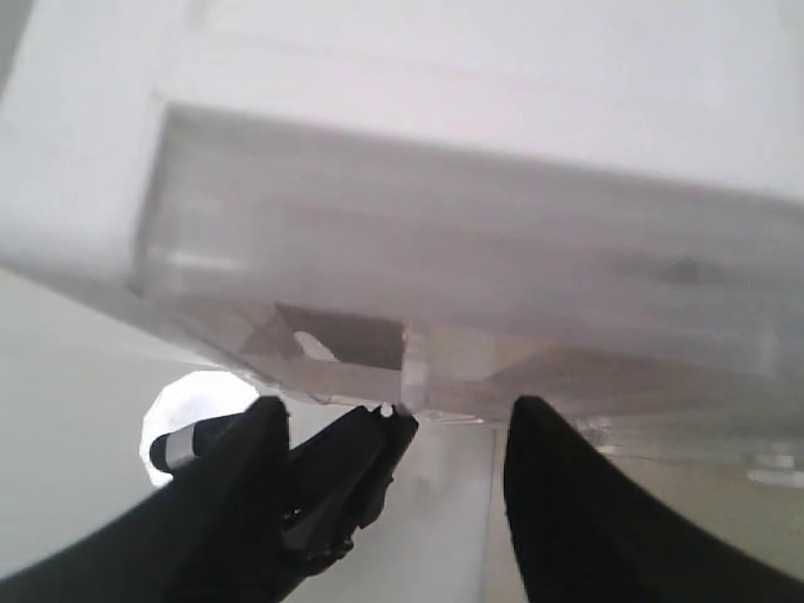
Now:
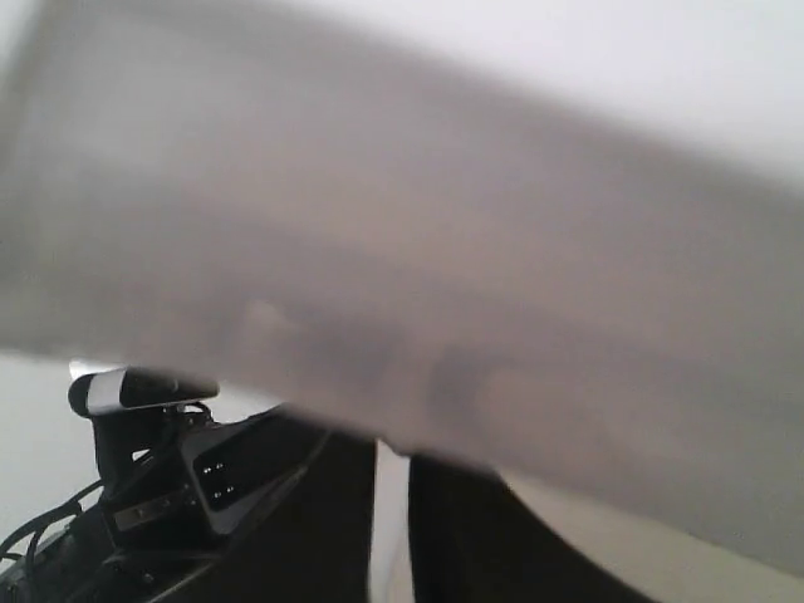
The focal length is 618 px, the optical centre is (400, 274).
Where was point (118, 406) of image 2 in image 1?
[192, 456]
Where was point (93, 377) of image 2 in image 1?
[169, 435]
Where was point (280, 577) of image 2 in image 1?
on the gripper
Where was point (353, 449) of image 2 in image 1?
on the gripper
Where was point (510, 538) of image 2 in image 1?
on the gripper
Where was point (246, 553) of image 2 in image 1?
on the gripper
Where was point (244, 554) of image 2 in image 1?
on the gripper
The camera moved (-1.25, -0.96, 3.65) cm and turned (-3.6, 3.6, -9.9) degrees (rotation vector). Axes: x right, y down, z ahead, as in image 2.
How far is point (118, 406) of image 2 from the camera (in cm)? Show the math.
In image 1: (192, 456)
Lens distortion: small
Without the rotation = (192, 456) rotated by (3.6, -3.6, 9.9) degrees = (126, 377)
Shift in y = 377 − 406 = -29 px
Pixels from centre = 377 − 274 = 103 px
Depth = (focal length × move down − pixels from centre × move ahead) / shift = (618 × (-0.96) − 103 × 3.65) / (-29) = (-593.28 − 375.95) / (-29) = -969.23 / (-29) = 33.4 cm
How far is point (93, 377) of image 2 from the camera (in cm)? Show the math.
In image 1: (169, 435)
Lens distortion: small
Without the rotation = (169, 435) rotated by (3.6, -3.6, 9.9) degrees = (105, 352)
Shift in y = 352 − 377 = -25 px
Pixels from centre = 352 − 274 = 78 px
Depth = (focal length × move down − pixels from centre × move ahead) / shift = (618 × (-0.96) − 78 × 3.65) / (-25) = (-593.28 − 284.7) / (-25) = -877.98 / (-25) = 35.1 cm
